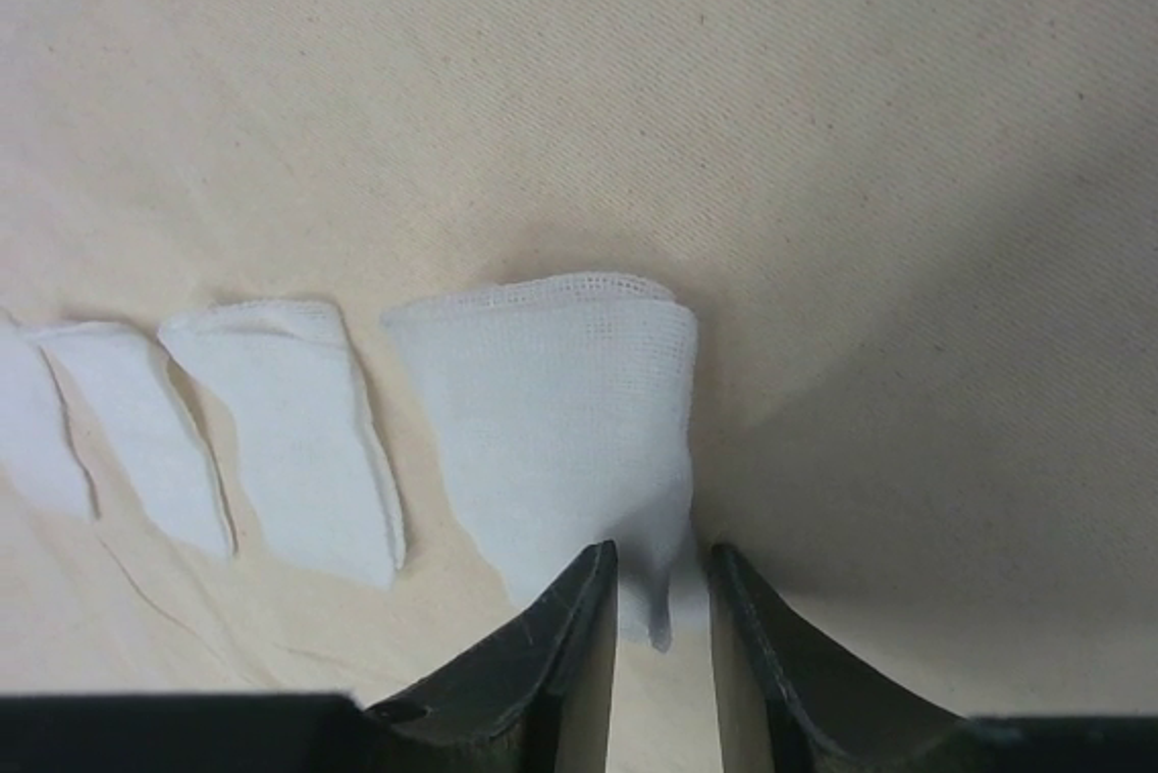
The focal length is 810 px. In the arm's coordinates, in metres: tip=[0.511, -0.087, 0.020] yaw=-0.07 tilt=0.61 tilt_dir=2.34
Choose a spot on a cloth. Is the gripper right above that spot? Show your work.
Cloth: at (115, 364)
Where the gripper would land: (661, 563)
Error right in the image ≈ -0.160 m
Error up in the image ≈ 0.013 m
Image right, in the arm's axes = (cos(yaw), sin(yaw)) = (cos(-0.07), sin(-0.07)) = (0.998, -0.070)
Image up, in the arm's axes = (-sin(yaw), cos(yaw)) = (0.070, 0.998)
Move = error right × image right + error up × image up = -0.160 × (0.998, -0.070) + 0.013 × (0.070, 0.998) = (-0.159, 0.024) m
New position = tip + move = (0.511, -0.087) + (-0.159, 0.024) = (0.352, -0.063) m
Length of the move = √((-0.159)² + 0.024²) = 0.161 m
Lined up (within 0.02 m)? 0.161 ≥ 0.02, so no
